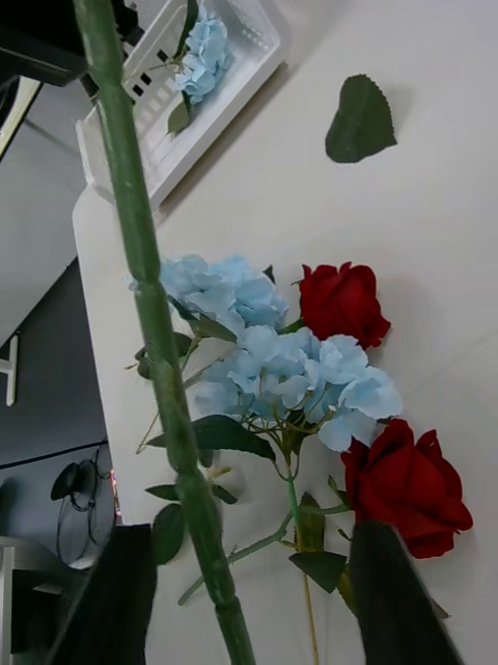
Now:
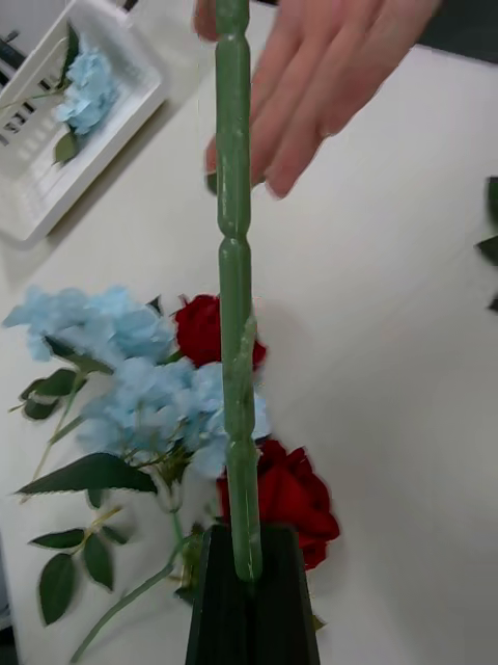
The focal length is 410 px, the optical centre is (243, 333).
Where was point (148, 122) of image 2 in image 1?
[263, 86]
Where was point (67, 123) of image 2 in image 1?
[183, 91]
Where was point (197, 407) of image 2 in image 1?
[325, 379]
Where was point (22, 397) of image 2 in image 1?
[137, 356]
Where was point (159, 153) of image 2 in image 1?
[274, 118]
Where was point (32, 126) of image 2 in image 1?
[148, 97]
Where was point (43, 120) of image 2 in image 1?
[158, 90]
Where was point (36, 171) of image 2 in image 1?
[151, 142]
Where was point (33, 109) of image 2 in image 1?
[150, 80]
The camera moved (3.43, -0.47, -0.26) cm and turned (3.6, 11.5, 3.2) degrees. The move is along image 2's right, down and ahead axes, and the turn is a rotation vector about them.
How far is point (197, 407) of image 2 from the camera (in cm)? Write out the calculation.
Match in image 1: (325, 379)
Lens distortion: small
Without the rotation = (325, 379) rotated by (-3.6, -11.5, -3.2) degrees = (245, 402)
Parallax in x = 245 - 197 = 48 px
Pixels from centre = 245 - 243 = 2 px
Depth = (focal length · move right - pixels from centre · move ahead) / parallax = (410 · 3.43 - 2 · (-0.26)) / 48 = (1406.3 - (-0.52)) / 48 = 1406.82 / 48 = 29.3 cm
